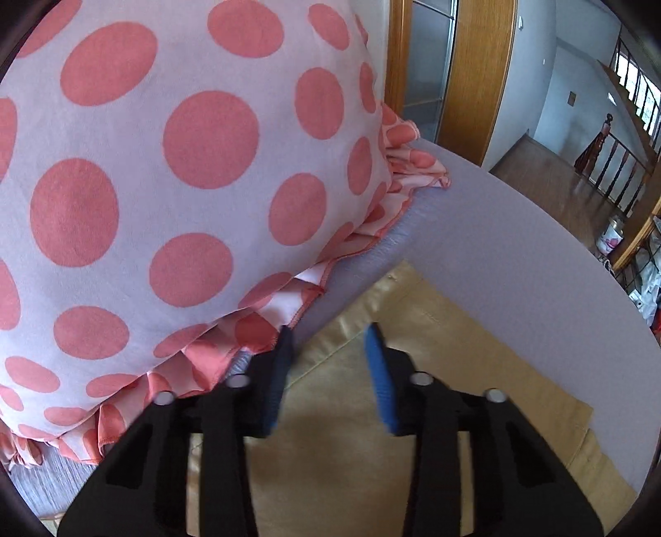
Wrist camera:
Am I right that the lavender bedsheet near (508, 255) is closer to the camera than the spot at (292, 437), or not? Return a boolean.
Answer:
false
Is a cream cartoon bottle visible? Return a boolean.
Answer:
false
